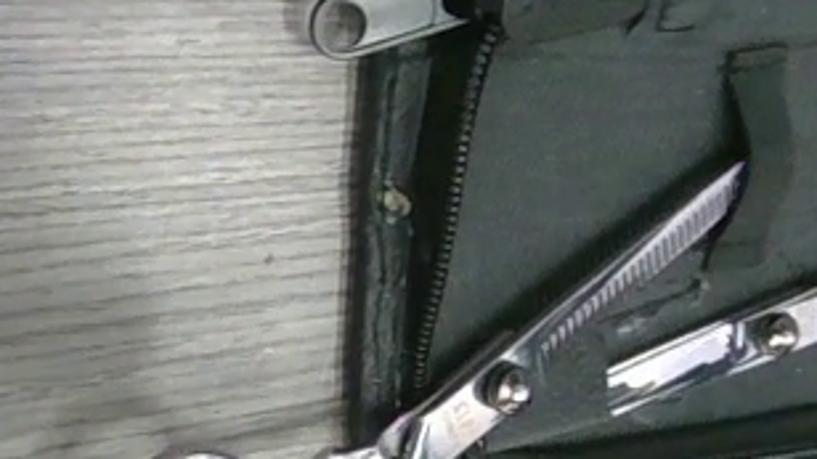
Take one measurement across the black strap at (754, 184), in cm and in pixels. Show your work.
Real size ≈ 4.3 cm
Edge pixels: (747, 266), (766, 47)
Size in the image = sqrt((766 - 747)^2 + (266 - 47)^2) = 220 px
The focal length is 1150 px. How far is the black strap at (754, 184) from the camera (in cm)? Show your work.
Distance from the camera = focal length * real size / size in the image = 1150 * 4.3 / 220 = 22.5 cm
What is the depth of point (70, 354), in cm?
17.2
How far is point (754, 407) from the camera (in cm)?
24.9
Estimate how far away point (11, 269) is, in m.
0.163
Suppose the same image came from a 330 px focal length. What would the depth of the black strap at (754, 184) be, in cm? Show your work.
Distance from the camera = focal length * real size / size in the image = 330 * 4.3 / 220 = 6.5 cm
